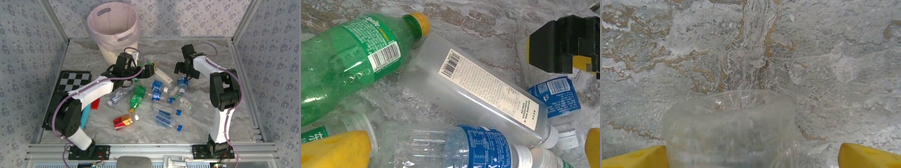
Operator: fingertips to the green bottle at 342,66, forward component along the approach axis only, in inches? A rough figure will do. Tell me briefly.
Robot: About 3 in along the axis.
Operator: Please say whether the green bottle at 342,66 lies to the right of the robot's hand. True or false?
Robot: false
